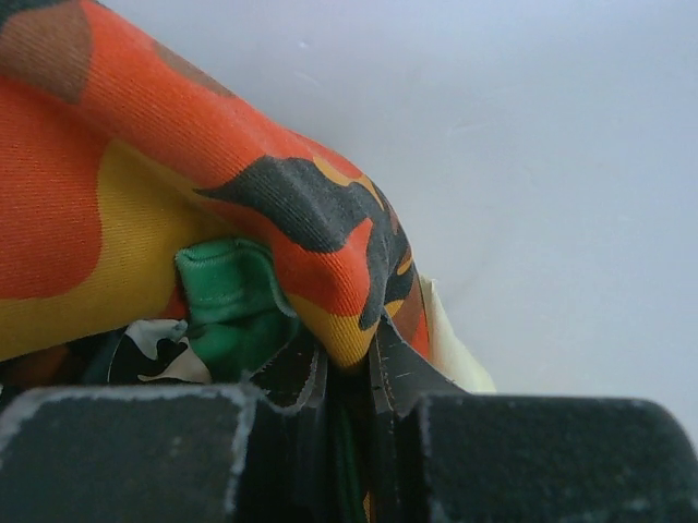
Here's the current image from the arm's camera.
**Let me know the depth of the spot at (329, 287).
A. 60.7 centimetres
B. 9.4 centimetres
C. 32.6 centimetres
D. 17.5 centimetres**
B

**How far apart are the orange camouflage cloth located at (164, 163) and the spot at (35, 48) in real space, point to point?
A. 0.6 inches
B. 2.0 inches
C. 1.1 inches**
C

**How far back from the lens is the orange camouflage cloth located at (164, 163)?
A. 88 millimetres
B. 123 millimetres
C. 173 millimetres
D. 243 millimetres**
A

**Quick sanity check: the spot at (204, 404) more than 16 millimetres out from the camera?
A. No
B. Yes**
B

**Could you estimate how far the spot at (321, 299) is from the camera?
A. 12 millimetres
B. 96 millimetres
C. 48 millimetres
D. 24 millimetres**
B

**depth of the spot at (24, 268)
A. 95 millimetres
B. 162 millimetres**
A

